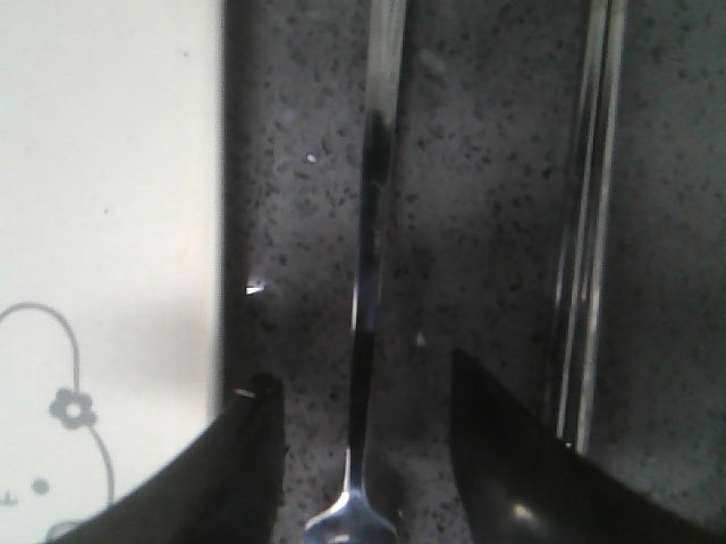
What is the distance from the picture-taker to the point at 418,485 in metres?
0.151

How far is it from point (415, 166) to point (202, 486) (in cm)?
9.2

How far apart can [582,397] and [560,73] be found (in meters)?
0.083

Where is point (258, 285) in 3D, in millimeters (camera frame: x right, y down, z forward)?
(-26, 7, 144)

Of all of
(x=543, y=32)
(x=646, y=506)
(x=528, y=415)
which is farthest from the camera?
(x=543, y=32)

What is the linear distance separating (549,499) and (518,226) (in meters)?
0.084

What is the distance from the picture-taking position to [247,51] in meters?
0.137

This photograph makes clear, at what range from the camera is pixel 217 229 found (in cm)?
13.7

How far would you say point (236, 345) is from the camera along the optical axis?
14.6 cm

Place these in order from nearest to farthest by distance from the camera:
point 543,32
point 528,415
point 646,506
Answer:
1. point 646,506
2. point 528,415
3. point 543,32

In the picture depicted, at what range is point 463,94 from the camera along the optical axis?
13.8 cm

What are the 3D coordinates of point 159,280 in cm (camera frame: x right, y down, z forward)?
(-5.1, 0.5, 14.2)

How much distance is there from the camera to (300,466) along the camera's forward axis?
151mm

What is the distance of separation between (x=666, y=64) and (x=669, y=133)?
0.055 feet

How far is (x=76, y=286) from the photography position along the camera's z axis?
143 mm

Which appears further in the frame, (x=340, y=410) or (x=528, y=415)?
(x=340, y=410)

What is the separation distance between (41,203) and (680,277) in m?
0.162

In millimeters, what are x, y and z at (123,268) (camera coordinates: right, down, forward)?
(-60, 2, 142)

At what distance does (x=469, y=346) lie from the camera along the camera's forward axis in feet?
0.480

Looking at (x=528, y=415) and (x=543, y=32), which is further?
(x=543, y=32)

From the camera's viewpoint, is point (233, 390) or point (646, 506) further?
point (233, 390)

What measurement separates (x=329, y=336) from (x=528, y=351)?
0.052 meters

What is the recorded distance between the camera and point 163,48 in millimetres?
135
